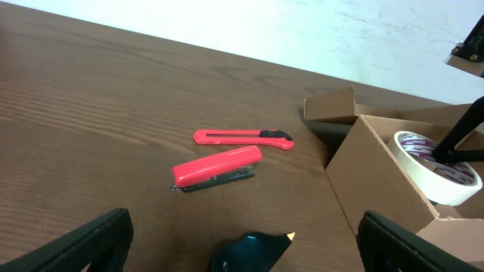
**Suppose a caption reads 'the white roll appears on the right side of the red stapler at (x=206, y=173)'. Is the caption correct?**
yes

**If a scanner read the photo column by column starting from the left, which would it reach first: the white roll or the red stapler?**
the red stapler

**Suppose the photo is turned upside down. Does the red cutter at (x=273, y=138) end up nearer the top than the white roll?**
no

